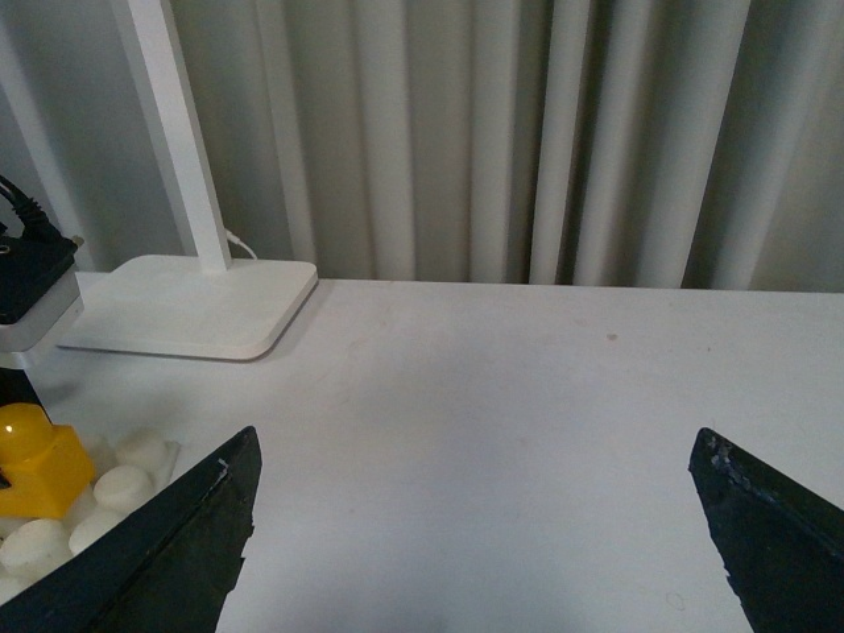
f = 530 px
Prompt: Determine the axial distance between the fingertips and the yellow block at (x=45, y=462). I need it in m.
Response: 0.113

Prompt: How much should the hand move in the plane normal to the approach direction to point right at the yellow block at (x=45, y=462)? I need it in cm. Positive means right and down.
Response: [-19.6, 12.0]

